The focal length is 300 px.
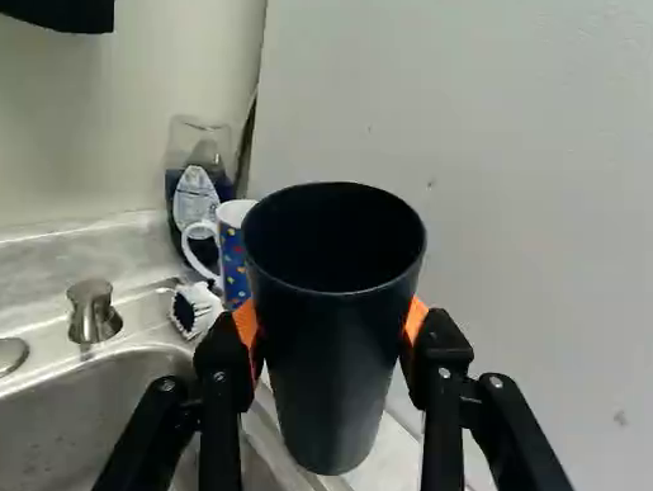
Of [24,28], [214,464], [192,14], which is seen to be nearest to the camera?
[214,464]

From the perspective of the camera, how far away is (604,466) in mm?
217

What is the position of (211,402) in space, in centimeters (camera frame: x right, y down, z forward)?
(-4.3, 5.8, 11.3)

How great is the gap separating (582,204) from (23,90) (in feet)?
1.671

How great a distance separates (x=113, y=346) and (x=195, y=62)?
1.215 feet

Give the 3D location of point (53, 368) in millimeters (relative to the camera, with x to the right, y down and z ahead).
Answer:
(-285, 129, 315)

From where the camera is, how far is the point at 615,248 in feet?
0.628

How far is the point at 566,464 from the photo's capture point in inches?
9.28

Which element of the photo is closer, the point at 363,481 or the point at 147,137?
the point at 363,481

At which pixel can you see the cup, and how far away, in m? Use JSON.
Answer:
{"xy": [339, 371], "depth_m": 0.117}

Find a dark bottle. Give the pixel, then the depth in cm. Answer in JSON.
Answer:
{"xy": [197, 180], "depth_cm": 39.8}

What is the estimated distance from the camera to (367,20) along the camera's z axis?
0.282 meters

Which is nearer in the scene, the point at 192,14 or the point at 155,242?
the point at 192,14

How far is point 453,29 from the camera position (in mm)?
232

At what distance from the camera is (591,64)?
182 mm

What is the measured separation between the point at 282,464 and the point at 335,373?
233 mm

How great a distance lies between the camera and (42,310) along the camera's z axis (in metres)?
0.372

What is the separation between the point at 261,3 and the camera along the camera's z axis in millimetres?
413

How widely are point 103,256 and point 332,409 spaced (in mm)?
420

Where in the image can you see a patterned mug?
(235, 254)

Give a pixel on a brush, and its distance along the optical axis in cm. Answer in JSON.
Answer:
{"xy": [193, 308], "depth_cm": 36.5}
